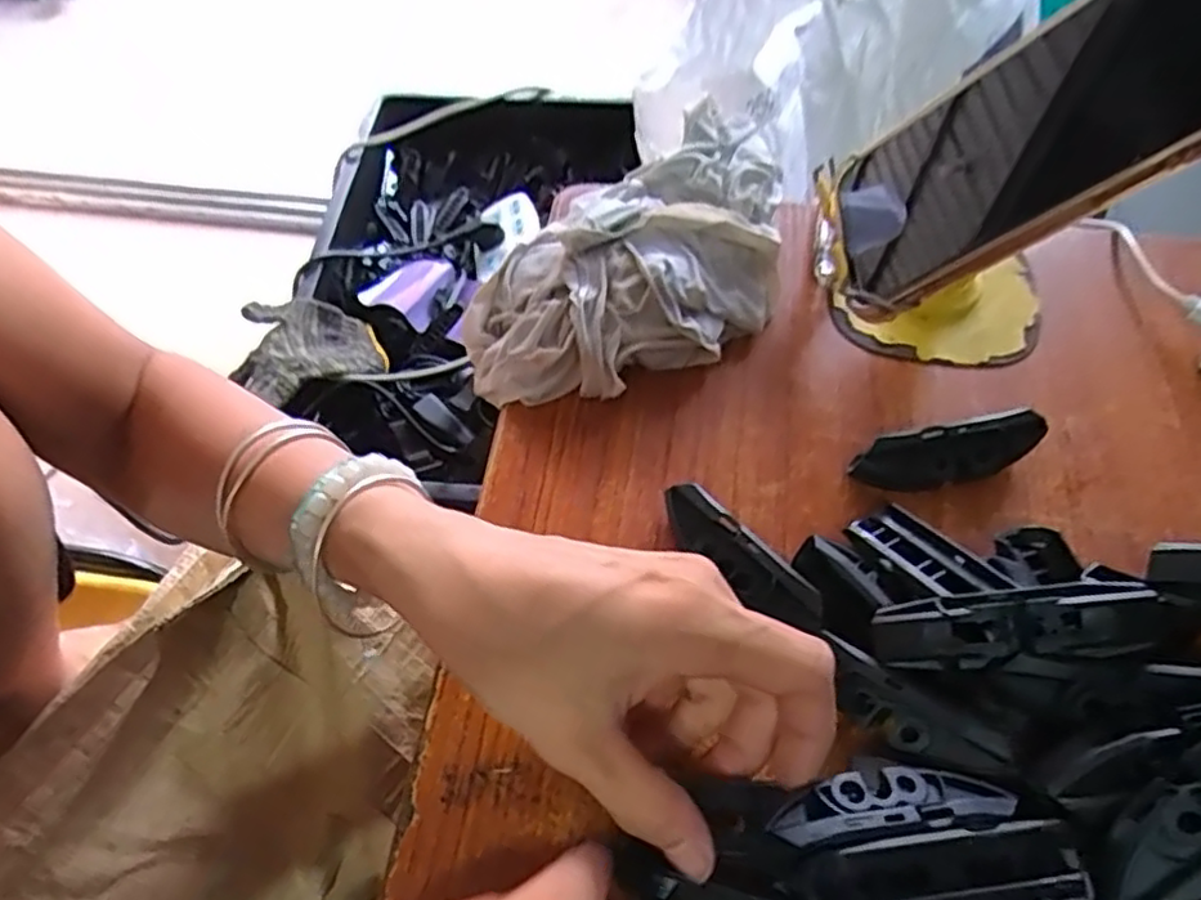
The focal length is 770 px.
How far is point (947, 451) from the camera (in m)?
0.29
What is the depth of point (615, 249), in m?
0.32
